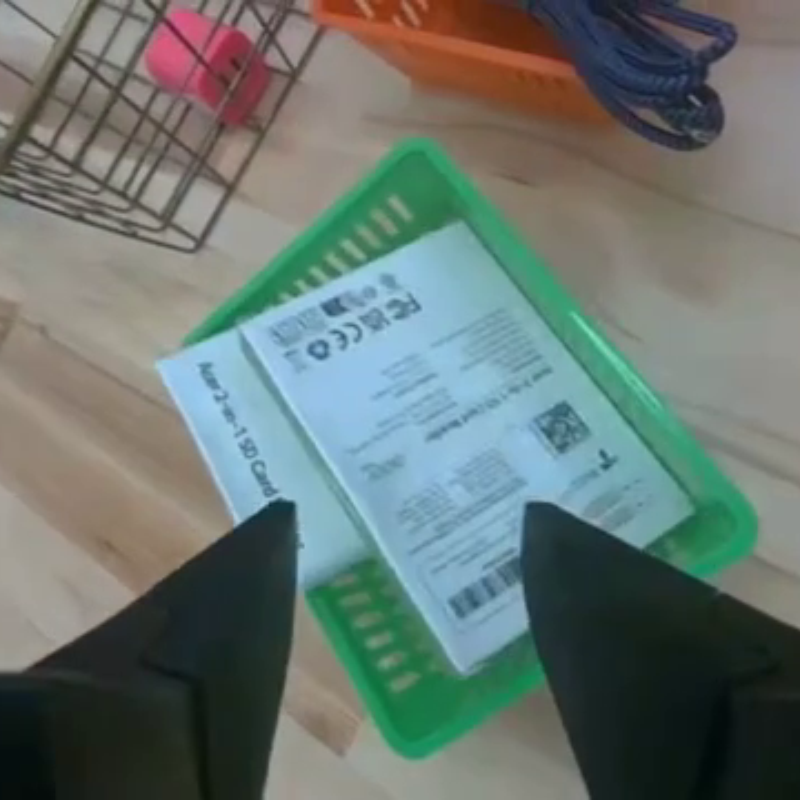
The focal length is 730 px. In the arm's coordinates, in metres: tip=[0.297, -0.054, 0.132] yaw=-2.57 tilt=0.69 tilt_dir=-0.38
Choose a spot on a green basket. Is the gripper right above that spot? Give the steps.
Green basket: pixel (721, 525)
Spot straight below the gripper: (571, 534)
Error right in the picture ≈ 0.044 m
Error up in the picture ≈ 0.002 m
Picture right, in the arm's axes = (cos(yaw), sin(yaw)) = (cos(-2.57), sin(-2.57)) = (-0.841, -0.541)
Picture up, in the arm's axes = (-sin(yaw), cos(yaw)) = (0.541, -0.841)
Move = error right × picture right + error up × picture up = 0.044 × (-0.841, -0.541) + 0.002 × (0.541, -0.841) = (-0.036, -0.025) m
Target = tip + move = (0.297, -0.054) + (-0.036, -0.025) = (0.261, -0.079) m
Distance to move = √((-0.036)² + (-0.025)²) = 0.044 m
Lined up (within 0.02 m)? 0.044 ≥ 0.02, so no
